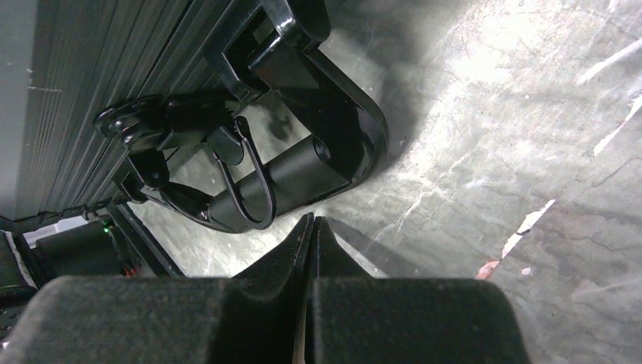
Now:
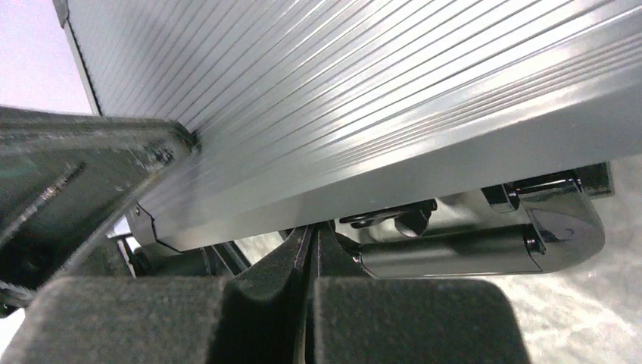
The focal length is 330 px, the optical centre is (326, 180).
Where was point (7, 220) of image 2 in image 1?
out of view
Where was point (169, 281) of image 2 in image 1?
on the gripper
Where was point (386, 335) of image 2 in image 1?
on the gripper
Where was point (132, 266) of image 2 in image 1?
[19, 255]
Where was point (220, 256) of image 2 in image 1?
[131, 242]
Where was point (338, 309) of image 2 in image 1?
on the gripper
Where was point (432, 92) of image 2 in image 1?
out of view
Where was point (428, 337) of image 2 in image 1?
on the gripper
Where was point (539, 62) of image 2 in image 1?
out of view
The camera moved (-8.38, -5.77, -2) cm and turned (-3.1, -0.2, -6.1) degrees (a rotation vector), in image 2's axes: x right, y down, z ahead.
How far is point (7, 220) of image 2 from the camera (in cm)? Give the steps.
In image 1: out of view, so can't triangulate
Depth ≈ 11.6 cm
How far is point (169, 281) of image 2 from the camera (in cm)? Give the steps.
In image 1: it moves with the camera, so can't triangulate
Depth ≈ 3.3 cm
